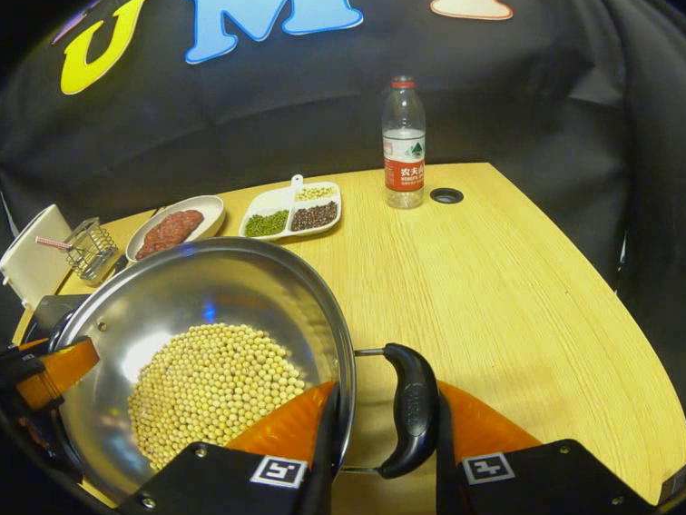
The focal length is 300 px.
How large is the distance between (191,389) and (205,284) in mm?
106

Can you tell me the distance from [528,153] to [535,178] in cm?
6.5

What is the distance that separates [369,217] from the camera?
0.424m

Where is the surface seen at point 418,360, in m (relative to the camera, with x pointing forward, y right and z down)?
(0.126, 0.035, 0.055)

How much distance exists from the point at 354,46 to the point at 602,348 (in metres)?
0.623

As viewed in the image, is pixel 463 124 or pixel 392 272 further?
pixel 463 124

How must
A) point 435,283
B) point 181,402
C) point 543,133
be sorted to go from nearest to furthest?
point 181,402
point 435,283
point 543,133

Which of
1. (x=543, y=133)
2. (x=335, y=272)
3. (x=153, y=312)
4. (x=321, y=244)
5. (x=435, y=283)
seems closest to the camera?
(x=153, y=312)

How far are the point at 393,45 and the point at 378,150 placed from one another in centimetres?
24.6

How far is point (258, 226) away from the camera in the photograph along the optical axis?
0.434 meters

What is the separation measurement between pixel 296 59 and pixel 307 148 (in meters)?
0.211

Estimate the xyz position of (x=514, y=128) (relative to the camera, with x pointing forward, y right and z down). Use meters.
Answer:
(0.459, 0.334, -0.302)

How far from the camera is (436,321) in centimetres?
25.9

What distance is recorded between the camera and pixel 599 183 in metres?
0.440

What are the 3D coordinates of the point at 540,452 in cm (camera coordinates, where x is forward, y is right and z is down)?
(5.2, 5.7, 6.7)

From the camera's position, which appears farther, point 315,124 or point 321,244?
point 315,124

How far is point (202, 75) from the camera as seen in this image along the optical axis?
0.421 metres

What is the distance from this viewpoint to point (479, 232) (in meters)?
0.354

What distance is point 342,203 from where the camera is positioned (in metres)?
0.472

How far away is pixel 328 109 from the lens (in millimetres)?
486

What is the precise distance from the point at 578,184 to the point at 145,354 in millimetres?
804

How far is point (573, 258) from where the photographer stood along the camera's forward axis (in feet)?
0.927

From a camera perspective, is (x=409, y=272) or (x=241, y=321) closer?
(x=241, y=321)
